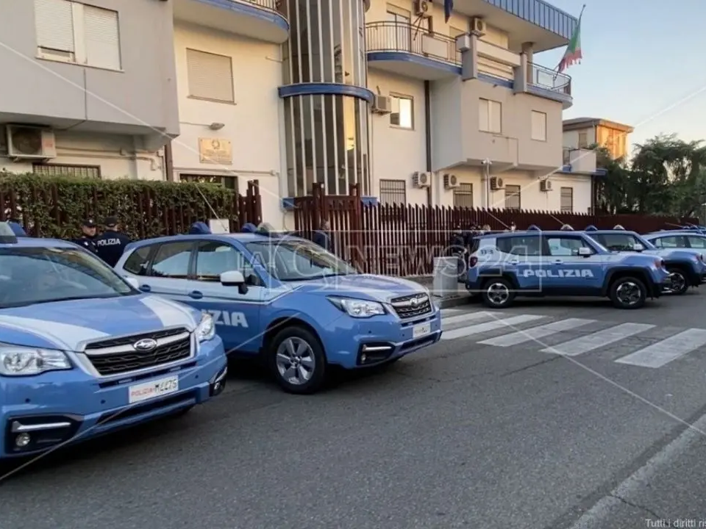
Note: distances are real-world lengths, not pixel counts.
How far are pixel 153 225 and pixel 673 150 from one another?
107ft

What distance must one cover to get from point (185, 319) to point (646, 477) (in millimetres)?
3592

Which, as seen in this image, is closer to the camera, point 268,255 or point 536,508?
point 536,508

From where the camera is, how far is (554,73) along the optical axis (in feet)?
86.4

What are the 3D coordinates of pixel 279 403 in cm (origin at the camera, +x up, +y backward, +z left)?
(-139, -561, 73)

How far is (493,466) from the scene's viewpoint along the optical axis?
3854 mm

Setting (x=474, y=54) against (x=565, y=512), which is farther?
(x=474, y=54)

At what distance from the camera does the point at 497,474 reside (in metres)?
3.72

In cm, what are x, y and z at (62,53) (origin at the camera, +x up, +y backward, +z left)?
(454, -1240, 621)

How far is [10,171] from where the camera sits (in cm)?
1251

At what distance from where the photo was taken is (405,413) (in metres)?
5.11

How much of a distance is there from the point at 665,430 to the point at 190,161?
1402 cm

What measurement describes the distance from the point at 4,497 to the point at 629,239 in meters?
12.4

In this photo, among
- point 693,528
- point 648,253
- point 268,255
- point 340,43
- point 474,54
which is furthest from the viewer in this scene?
point 474,54

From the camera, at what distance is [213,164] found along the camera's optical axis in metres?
16.1

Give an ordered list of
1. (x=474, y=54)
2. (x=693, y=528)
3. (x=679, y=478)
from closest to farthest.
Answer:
(x=693, y=528) < (x=679, y=478) < (x=474, y=54)

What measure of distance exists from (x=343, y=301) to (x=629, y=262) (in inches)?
312

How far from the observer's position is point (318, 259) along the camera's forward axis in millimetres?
6939

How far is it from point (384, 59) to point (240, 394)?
621 inches

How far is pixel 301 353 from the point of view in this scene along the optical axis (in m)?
5.92

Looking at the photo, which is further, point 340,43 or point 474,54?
point 474,54

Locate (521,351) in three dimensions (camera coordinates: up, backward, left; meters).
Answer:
(-1.20, -7.53, -2.33)

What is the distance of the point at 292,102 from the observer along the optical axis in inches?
685
